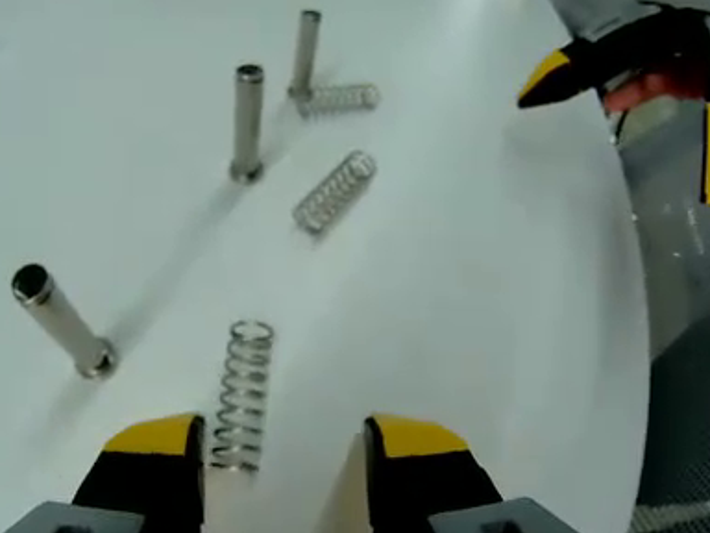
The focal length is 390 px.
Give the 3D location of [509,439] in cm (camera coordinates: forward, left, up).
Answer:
(14.0, -6.5, -7.0)

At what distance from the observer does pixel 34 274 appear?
0.07 m

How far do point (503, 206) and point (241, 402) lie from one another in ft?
0.57

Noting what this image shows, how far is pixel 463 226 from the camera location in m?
0.20

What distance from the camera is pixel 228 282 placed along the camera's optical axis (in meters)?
0.15

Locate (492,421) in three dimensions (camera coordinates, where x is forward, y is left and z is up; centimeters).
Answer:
(14.4, -5.7, -6.2)

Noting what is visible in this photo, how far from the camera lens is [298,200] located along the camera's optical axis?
0.18 m

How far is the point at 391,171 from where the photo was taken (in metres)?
0.21

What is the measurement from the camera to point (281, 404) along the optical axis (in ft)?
0.42

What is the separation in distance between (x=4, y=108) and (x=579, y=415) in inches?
14.96

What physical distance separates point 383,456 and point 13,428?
126 millimetres

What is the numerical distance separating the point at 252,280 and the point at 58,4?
1.361 ft

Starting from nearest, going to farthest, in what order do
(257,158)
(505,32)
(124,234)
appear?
(124,234), (257,158), (505,32)

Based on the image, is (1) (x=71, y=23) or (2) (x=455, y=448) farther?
(1) (x=71, y=23)

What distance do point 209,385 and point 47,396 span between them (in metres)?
0.06

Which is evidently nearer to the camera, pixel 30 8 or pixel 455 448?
pixel 455 448

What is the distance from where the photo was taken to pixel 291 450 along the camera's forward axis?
0.396 ft

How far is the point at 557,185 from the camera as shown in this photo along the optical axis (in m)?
0.24

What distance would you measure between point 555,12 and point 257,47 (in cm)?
83.9

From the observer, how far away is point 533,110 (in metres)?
0.30

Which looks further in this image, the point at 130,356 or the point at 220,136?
the point at 220,136

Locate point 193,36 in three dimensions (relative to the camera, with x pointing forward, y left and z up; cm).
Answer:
(25.2, 12.1, 18.3)

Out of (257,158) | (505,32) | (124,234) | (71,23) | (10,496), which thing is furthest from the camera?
(505,32)
